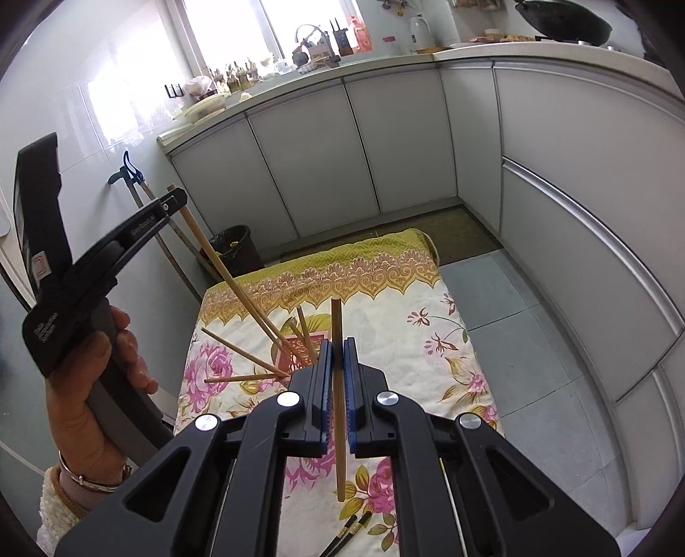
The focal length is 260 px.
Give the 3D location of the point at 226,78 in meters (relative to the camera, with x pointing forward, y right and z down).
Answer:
(1.122, -0.671, -1.233)

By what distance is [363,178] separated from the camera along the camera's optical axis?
3.583 feet

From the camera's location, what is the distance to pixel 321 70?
3.443ft

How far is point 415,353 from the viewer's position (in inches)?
16.47

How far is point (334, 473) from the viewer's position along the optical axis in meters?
0.309

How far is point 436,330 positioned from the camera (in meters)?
0.438

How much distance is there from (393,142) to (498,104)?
51.1 cm

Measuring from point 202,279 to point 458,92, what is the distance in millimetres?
1294

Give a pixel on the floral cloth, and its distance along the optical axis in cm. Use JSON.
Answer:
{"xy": [410, 338], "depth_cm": 44.4}

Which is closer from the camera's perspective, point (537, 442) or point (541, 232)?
point (537, 442)

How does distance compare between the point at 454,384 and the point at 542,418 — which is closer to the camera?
the point at 454,384

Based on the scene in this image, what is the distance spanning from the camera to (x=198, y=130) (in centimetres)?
84.5

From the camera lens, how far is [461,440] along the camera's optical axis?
5.8cm

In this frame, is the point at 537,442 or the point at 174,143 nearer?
the point at 537,442

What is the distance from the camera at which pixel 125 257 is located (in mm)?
101

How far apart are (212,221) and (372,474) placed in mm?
1218

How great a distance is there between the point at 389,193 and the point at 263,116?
0.652 metres

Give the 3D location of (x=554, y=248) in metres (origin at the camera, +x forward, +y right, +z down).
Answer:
(0.553, 0.609, -0.099)

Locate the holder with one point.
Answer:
[299, 351]
